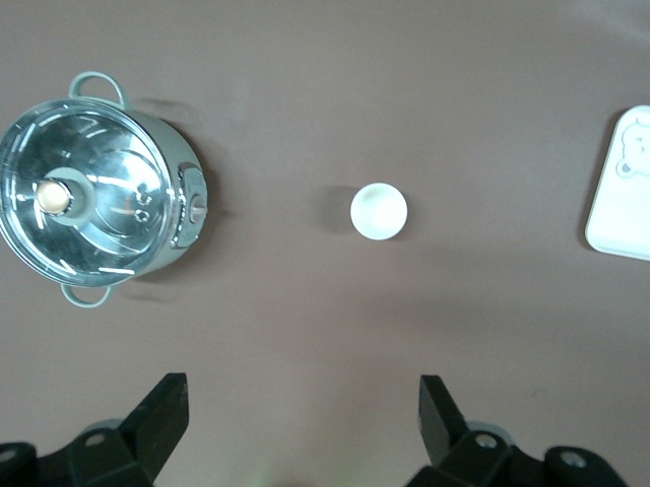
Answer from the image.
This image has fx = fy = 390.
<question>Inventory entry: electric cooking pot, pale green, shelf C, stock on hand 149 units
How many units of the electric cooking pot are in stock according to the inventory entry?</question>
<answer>149 units</answer>
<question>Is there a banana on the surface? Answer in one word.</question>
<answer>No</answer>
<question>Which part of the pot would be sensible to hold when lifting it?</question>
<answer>Its two side handles</answer>
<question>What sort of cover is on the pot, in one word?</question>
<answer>Lid</answer>
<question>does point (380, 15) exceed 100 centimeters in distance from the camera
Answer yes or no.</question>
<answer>no</answer>
